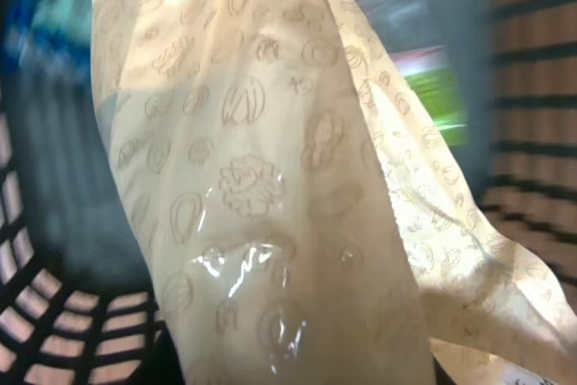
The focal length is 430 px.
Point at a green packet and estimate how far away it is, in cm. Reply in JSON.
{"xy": [421, 64], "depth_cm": 34.9}
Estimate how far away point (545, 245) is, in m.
0.289
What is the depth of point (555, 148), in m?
0.304
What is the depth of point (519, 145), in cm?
33.5
